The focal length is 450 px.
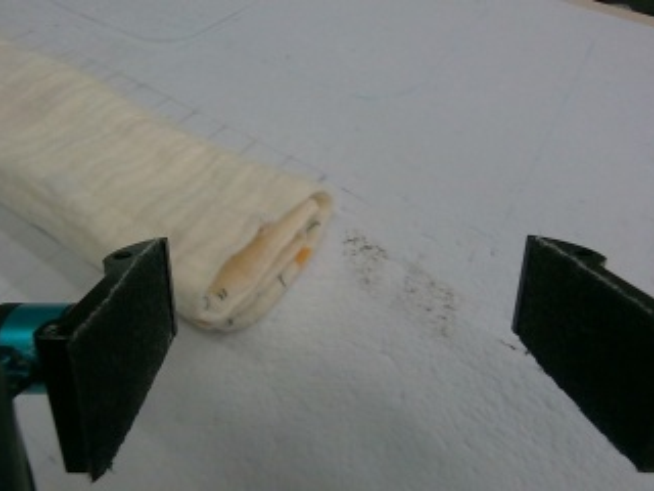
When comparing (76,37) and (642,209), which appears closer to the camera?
(642,209)

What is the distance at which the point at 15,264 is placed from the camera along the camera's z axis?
15.6 cm

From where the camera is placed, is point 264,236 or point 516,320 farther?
point 264,236

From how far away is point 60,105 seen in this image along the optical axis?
0.591ft

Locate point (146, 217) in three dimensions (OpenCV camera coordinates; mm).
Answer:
(-62, -10, 149)

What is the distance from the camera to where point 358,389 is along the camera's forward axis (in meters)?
0.140

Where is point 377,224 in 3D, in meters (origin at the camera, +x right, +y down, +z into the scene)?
(0.020, -0.009, 0.183)

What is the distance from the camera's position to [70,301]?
0.149m

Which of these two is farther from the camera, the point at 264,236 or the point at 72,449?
the point at 264,236

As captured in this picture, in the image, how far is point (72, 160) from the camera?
0.533ft

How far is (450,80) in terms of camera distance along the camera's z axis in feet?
0.834

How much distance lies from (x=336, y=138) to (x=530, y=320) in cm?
14.0

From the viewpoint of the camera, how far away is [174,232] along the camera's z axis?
0.481 feet

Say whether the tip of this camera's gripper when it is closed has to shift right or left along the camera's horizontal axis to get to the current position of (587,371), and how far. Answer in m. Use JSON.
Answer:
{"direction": "right", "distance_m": 0.045}

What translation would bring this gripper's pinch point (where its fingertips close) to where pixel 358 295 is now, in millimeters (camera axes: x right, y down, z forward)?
(10, 12, 48)

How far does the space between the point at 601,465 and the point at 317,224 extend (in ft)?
0.384

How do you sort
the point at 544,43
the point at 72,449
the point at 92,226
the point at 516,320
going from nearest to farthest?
the point at 72,449, the point at 516,320, the point at 92,226, the point at 544,43

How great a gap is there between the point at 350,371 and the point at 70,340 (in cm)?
9.7

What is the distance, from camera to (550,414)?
5.54 inches

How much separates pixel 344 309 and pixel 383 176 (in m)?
0.071

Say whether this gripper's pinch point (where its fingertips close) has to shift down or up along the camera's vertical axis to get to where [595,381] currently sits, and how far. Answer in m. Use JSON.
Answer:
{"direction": "down", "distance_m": 0.018}

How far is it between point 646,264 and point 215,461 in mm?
175

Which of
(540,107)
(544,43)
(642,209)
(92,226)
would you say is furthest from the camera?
(544,43)

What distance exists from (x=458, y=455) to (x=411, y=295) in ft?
0.177

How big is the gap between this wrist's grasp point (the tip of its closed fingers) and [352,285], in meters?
0.052

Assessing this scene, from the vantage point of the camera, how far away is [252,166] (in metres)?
0.167

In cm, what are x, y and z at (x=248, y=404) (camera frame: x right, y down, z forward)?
(-2.4, 4.8, 13.3)
